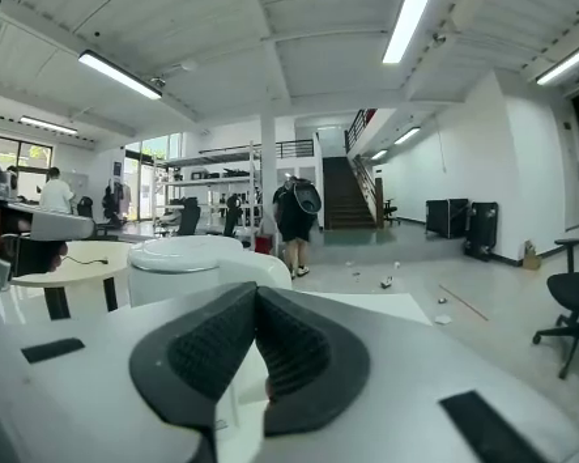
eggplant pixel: Not visible
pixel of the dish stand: No dish stand in view
